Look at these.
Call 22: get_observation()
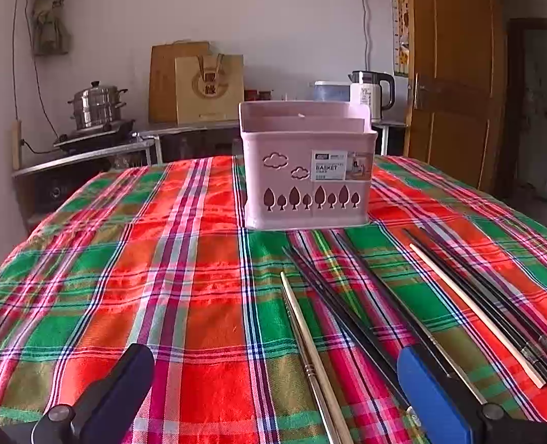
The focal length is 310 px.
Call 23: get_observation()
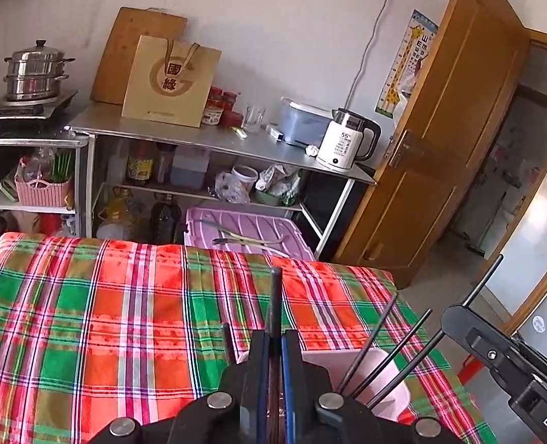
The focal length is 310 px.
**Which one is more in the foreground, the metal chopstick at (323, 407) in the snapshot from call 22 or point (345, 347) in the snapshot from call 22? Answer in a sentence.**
The metal chopstick at (323, 407) in the snapshot from call 22 is closest.

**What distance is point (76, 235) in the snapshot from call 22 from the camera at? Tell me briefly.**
0.344 meters from the camera.

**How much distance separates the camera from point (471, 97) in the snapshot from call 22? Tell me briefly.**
1.389 meters.

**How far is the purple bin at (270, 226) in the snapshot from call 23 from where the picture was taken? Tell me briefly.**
1.478 meters or so.

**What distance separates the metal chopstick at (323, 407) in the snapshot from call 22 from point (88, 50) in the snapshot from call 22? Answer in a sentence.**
It's about 1.912 meters.

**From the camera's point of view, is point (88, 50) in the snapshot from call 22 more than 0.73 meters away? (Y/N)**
Y

